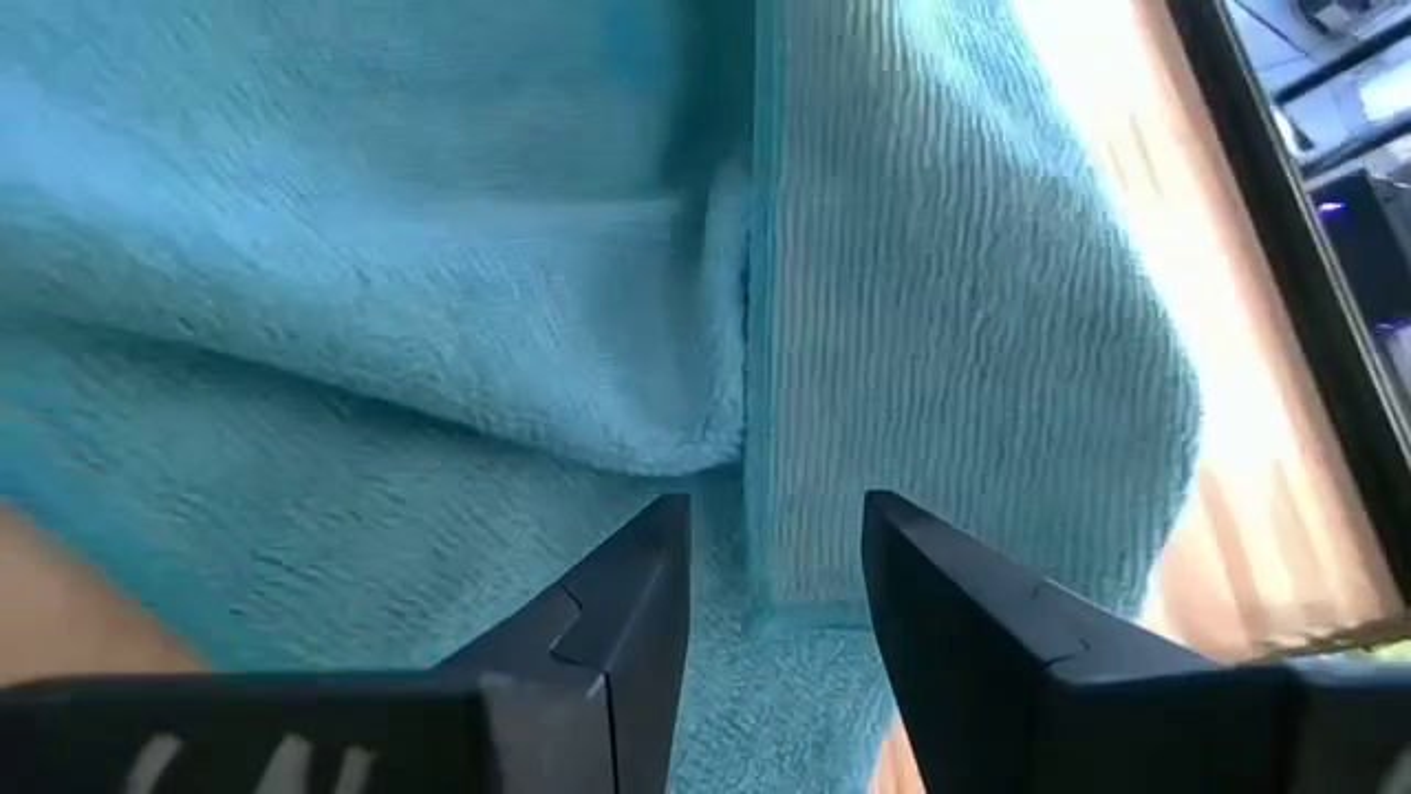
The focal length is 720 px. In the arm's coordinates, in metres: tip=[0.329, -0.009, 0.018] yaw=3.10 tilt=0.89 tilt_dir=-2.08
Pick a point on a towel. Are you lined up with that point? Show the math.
Towel: at (408, 329)
Spot straight below the gripper: (690, 556)
Gap right in the picture ≈ -0.055 m
Gap up in the picture ≈ 0.028 m
Picture right, in the arm's axes = (cos(yaw), sin(yaw)) = (cos(3.10), sin(3.10)) = (-0.999, 0.042)
Picture up, in the arm's axes = (-sin(yaw), cos(yaw)) = (-0.042, -0.999)
Move = gap right · picture right + gap up · picture up = -0.055 · (-0.999, 0.042) + 0.028 · (-0.042, -0.999) = (0.054, -0.030) m
New position = tip + move = (0.329, -0.009) + (0.054, -0.030) = (0.383, -0.039) m
Length of the move = √(0.054² + (-0.030)²) = 0.062 m
Lined up (within 0.02 m)? 0.062 ≥ 0.02, so no
